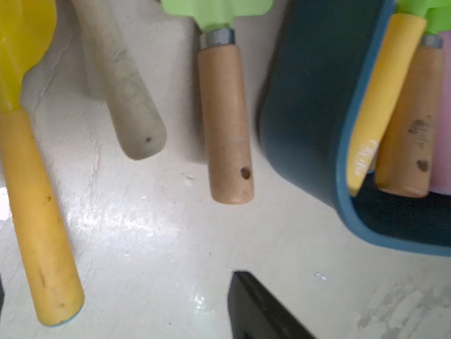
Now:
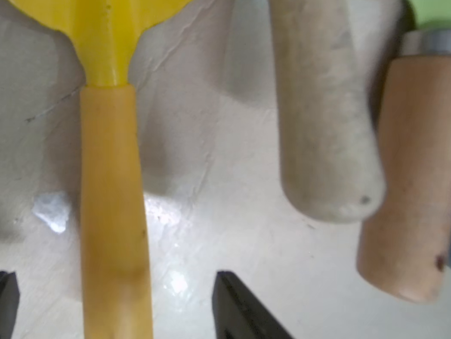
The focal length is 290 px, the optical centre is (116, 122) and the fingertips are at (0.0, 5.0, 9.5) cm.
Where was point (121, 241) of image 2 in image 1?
[33, 205]
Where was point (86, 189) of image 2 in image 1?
[7, 178]
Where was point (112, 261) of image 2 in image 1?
[30, 219]
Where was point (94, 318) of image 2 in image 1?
[28, 261]
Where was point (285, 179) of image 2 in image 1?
[117, 141]
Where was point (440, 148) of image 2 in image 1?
[224, 102]
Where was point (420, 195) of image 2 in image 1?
[221, 134]
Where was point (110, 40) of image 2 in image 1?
[1, 83]
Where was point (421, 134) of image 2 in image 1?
[214, 96]
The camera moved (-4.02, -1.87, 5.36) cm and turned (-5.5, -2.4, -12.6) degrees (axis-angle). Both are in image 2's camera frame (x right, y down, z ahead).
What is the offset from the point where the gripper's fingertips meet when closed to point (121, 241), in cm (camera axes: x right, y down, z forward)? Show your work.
Match in image 1: (33, 205)
Lens distortion: small
Corrected for the turn = (33, 205) rotated by (5.5, 2.4, 12.6) degrees = (35, 157)
Parallax in x = 35 - 121 = -86 px
Pixels from centre = 35 - 116 = -81 px
Depth = (focal length * move right - pixels from centre * move ahead) / parallax = (290 * (-4.02) - (-81) * 5.36) / (-86) = (-1165.8 - (-434.16)) / (-86) = -731.64 / (-86) = 8.5 cm
Right of the camera ~ 0.2 cm
Down from the camera ~ 3.3 cm
Offset = (right, down, depth) - fingertips = (0.2, 3.3, 8.5) - (0.0, 5.0, 9.5) = (0.2, -1.7, -1.0) cm
Would the fingertips close on that exact spot? no
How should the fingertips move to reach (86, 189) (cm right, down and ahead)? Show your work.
Match in image 1: (7, 178)
Lens distortion: small
Corrected for the turn = (7, 178) rotated by (5.5, 2.4, 12.6) degrees = (15, 126)
Parallax in x = 15 - 86 = -71 px
Pixels from centre = 15 - 116 = -101 px
Depth = (focal length * move right - pixels from centre * move ahead) / parallax = (290 * (-4.02) - (-101) * 5.36) / (-71) = (-1165.8 - (-541.36)) / (-71) = -624.44 / (-71) = 8.8 cm
Right of the camera = (x - centre x) * depth / focal length = (86 - 116) * 8.8 / 290 = -0.9 cm
Down from the camera = (y - centre y) * depth / focal length = (189 - 122) * 8.8 / 290 = 2.0 cm
Offset = (right, down, depth) - fingertips = (-0.9, 2.0, 8.8) - (0.0, 5.0, 9.5) = (-0.9, -3.0, -0.7) cm
Would the fingertips close on that exact spot? no
